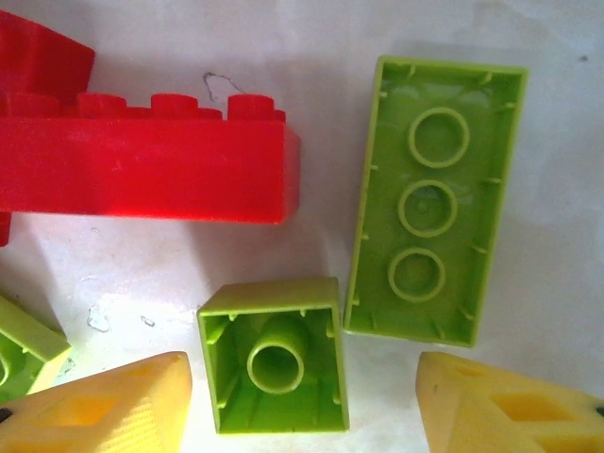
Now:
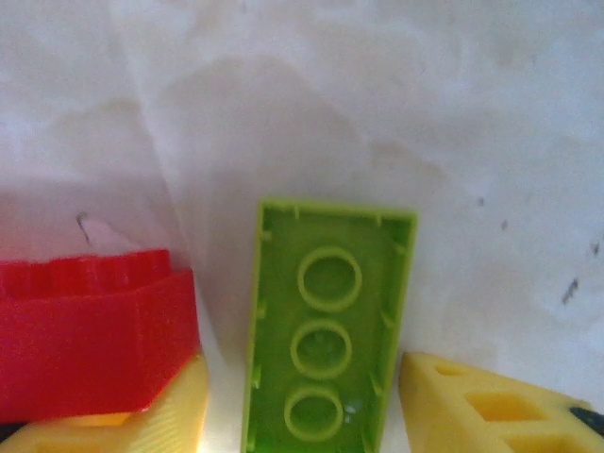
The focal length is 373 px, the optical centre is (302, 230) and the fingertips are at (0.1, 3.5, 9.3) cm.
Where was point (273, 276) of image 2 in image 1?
[386, 133]
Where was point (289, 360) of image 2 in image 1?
[395, 218]
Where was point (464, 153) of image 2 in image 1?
[567, 5]
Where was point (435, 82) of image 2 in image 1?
out of view
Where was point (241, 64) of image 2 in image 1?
out of view
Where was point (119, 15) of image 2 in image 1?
out of view
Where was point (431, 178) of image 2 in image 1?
[532, 36]
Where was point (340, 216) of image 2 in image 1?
[451, 74]
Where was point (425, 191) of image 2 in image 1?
[526, 48]
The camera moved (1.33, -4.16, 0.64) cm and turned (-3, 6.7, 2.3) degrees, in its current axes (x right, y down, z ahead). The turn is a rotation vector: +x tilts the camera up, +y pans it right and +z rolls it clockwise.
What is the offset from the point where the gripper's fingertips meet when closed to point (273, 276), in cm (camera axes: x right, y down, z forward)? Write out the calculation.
Same point in image 1: (386, 133)
Lens distortion: small
With the camera's turn undone = (386, 133) rotated by (3, -6.7, -2.3) degrees = (338, 111)
Disparity in y = 111 - 276 = -165 px
Pixels from centre = 111 - 230 = -119 px
Depth = (focal length · move down - pixels from centre · move ahead) / disparity = (373 · (-4.16) - (-119) · 0.64) / (-165) = (-1551.68 - (-76.16)) / (-165) = -1475.52 / (-165) = 8.9 cm
Right of the camera = (x - centre x) · depth / focal length = (273 - 302) · 8.9 / 373 = -0.7 cm
Down from the camera = (y - centre y) · depth / focal length = (276 - 230) · 8.9 / 373 = 1.1 cm
From the fingertips = (right, down, depth) - fingertips = (-0.7, 1.1, 8.9) - (0.1, 3.5, 9.3) = (-0.8, -2.4, -0.4) cm
Between the fingers? no
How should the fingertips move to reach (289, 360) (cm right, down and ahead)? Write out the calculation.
Same point in image 1: (395, 218)
Lens distortion: small
With the camera's turn undone = (395, 218) rotated by (3, -6.7, -2.3) degrees = (349, 196)
Disparity in y = 196 - 360 = -164 px
Pixels from centre = 196 - 230 = -34 px
Depth = (focal length · move down - pixels from centre · move ahead) / disparity = (373 · (-4.16) - (-34) · 0.64) / (-164) = (-1551.68 - (-21.76)) / (-164) = -1529.92 / (-164) = 9.3 cm
Right of the camera = (x - centre x) · depth / focal length = (289 - 302) · 9.3 / 373 = -0.3 cm
Down from the camera = (y - centre y) · depth / focal length = (360 - 230) · 9.3 / 373 = 3.2 cm
From the fingertips = (right, down, depth) - fingertips = (-0.3, 3.2, 9.3) - (0.1, 3.5, 9.3) = (-0.4, -0.3, 0.0) cm
Between the fingers? yes
